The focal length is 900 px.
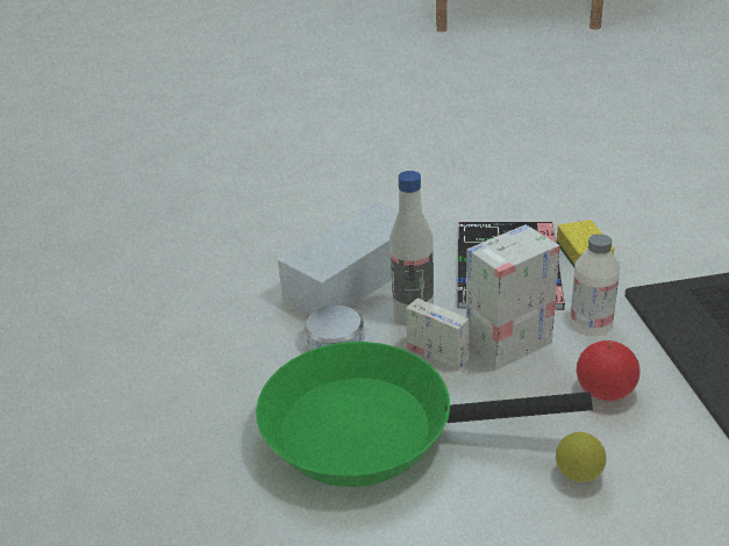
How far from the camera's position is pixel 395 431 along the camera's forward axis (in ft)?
3.683

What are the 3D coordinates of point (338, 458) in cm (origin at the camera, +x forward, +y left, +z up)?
(109.0, 3.1, -22.5)

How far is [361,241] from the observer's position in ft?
4.464

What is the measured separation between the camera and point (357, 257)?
1324 mm

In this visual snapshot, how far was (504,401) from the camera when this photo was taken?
42.56 inches

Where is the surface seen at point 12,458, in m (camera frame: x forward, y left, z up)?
(1.124, 0.445, -0.235)

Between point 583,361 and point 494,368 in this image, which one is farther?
point 494,368

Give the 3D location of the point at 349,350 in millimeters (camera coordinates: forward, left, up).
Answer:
(1207, 20, -104)

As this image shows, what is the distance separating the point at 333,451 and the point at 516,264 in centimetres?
32.6

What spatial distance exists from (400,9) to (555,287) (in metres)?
1.464

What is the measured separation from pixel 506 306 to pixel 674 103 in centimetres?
92.4

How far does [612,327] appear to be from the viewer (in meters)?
1.271

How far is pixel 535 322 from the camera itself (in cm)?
121.1

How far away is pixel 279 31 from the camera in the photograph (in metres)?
2.368

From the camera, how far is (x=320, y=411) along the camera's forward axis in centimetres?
115.9

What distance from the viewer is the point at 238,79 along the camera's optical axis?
2113mm

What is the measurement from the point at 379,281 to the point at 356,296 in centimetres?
5.1

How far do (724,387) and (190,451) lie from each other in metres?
0.678

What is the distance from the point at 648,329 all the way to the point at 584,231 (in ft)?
0.701
